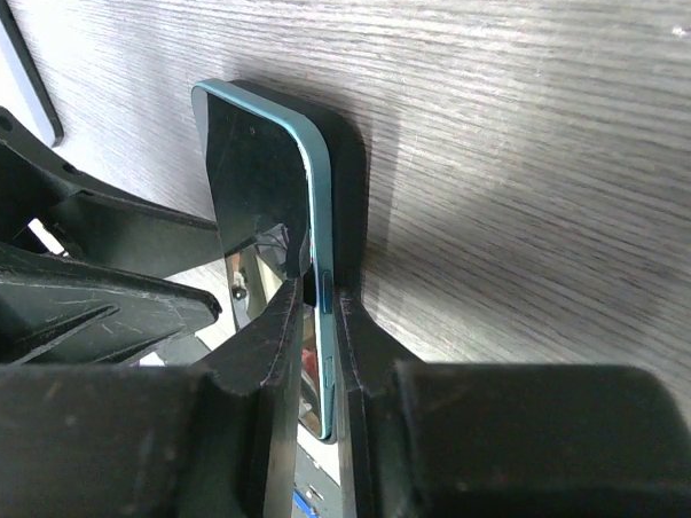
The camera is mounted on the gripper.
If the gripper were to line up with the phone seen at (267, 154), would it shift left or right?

left

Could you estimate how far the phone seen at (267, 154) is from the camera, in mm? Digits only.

134

